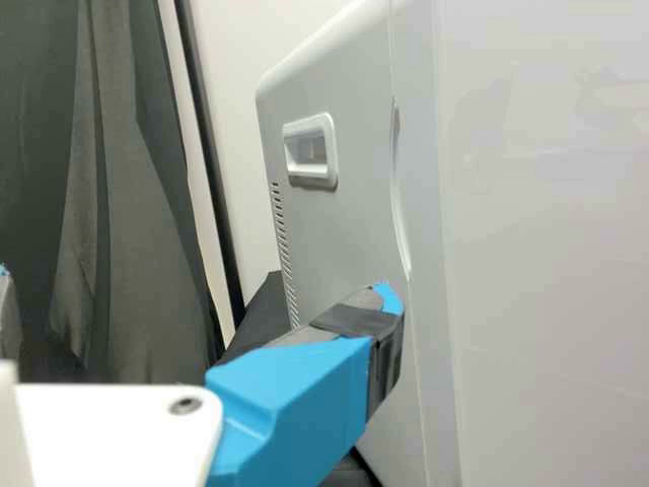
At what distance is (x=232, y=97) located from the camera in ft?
3.088

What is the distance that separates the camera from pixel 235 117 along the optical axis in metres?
0.948

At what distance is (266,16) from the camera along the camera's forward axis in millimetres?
879

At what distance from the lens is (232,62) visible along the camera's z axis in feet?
3.036
